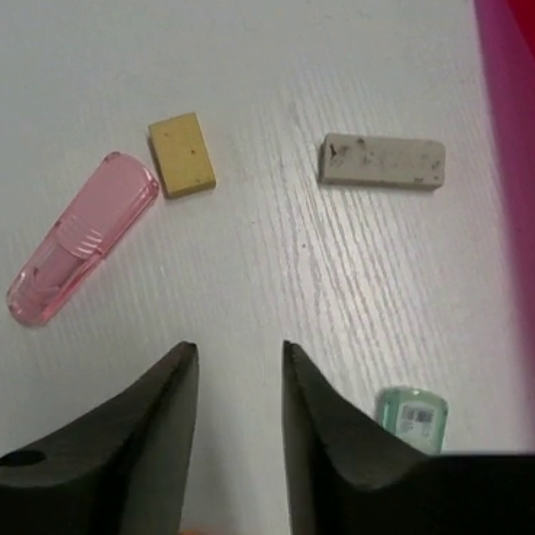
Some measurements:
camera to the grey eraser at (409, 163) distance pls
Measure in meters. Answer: 0.25
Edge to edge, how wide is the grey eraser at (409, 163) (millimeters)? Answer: 21
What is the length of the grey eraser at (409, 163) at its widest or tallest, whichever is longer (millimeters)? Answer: 56
